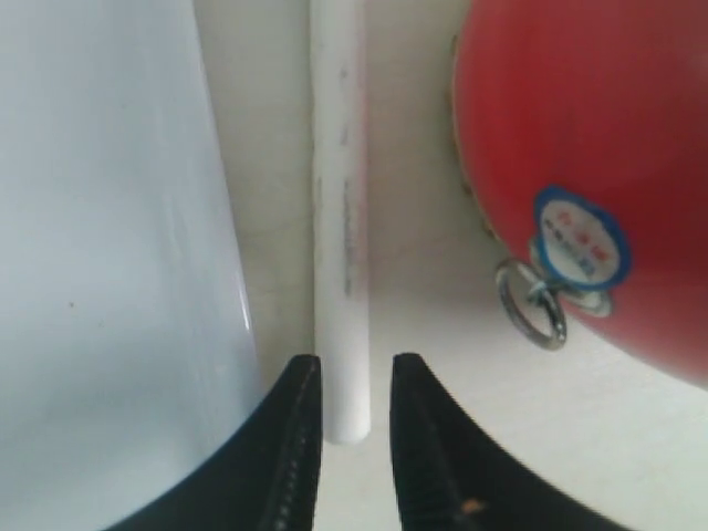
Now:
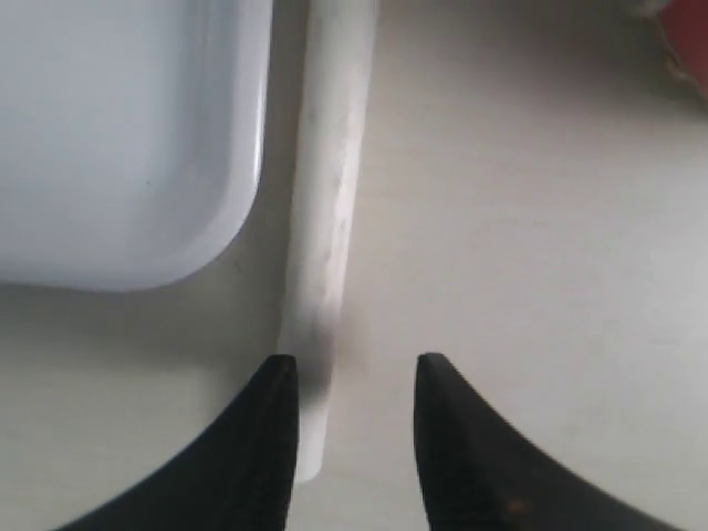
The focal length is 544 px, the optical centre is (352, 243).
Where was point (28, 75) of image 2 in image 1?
[75, 516]
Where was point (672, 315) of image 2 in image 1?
[644, 457]
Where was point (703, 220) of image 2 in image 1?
[631, 380]
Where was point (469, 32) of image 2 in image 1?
[410, 327]
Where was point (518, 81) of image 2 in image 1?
[459, 344]
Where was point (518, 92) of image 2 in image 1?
[462, 351]
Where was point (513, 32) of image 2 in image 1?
[441, 314]
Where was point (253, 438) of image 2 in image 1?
on the gripper
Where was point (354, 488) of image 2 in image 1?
out of view
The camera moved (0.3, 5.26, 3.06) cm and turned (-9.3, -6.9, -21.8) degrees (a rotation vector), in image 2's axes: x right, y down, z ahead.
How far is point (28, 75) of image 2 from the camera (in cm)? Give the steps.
In image 1: (75, 516)
Lens distortion: small
With the camera's turn undone = (75, 516) rotated by (9.3, 6.9, 21.8) degrees = (107, 307)
Parallax in y = 307 - 75 = 232 px
Pixels from centre = 307 - 243 = 64 px
Depth = (focal length * move down - pixels from centre * move ahead) / parallax = (544 * 5.26 - 64 * 3.06) / 232 = (2861.44 - 195.84) / 232 = 2665.6 / 232 = 11.5 cm
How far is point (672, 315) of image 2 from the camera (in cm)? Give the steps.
In image 1: (644, 457)
Lens distortion: small
With the camera's turn undone = (644, 457) rotated by (9.3, 6.9, 21.8) degrees = (623, 475)
Parallax in y = 475 - 315 = 160 px
Pixels from centre = 475 - 243 = 232 px
Depth = (focal length * move down - pixels from centre * move ahead) / parallax = (544 * 5.26 - 232 * 3.06) / 160 = (2861.44 - 709.92) / 160 = 2151.52 / 160 = 13.4 cm
